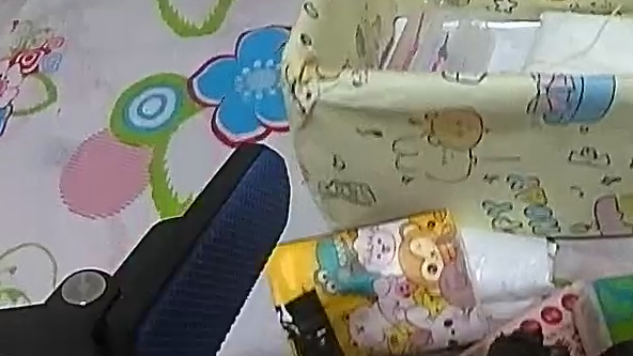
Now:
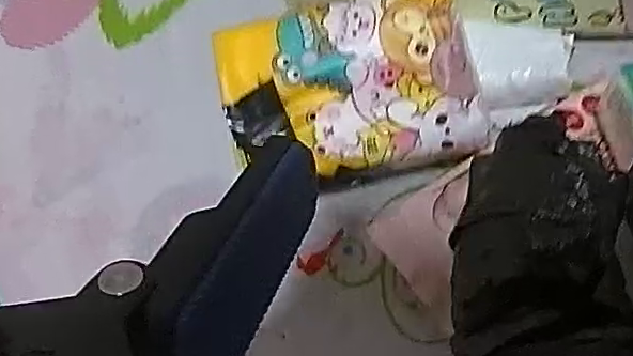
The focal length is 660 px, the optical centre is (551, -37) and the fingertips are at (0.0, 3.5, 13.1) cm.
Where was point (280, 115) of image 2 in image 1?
[321, 315]
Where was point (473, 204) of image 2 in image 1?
out of view
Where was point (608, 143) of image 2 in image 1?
[579, 338]
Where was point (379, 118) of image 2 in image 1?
[399, 320]
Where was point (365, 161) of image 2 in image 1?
[389, 353]
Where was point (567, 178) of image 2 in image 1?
out of view
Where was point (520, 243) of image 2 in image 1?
out of view
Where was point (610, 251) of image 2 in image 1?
out of view
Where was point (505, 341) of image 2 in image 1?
out of view
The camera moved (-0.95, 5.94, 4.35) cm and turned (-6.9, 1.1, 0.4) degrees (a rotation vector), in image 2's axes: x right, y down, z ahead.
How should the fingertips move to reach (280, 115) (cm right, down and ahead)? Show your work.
In image 1: (321, 315)
Lens distortion: too large to triangulate
Estimated depth ≈ 17.0 cm
Right of the camera ≈ -7.6 cm
Down from the camera ≈ 4.3 cm
Offset = (right, down, depth) − fingertips = (-7.6, 4.3, 17.0) − (0.0, 3.5, 13.1) = (-7.6, 0.8, 3.9) cm
Is that point where the fingertips would close? no
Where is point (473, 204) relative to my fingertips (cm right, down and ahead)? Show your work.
In image 1: out of view, so can't triangulate
Estimated depth ≈ 14.9 cm
Right of the camera ≈ -1.9 cm
Down from the camera ≈ 5.7 cm
Offset = (right, down, depth) − fingertips = (-1.9, 5.7, 14.9) − (0.0, 3.5, 13.1) = (-1.9, 2.2, 1.8) cm
Is that point where the fingertips would close? no
